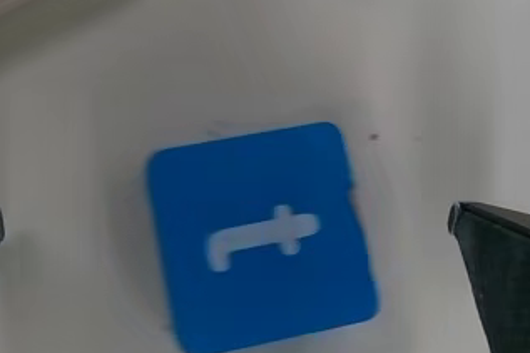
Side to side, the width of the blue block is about 3.1 cm.
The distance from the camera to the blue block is 10.2 cm.
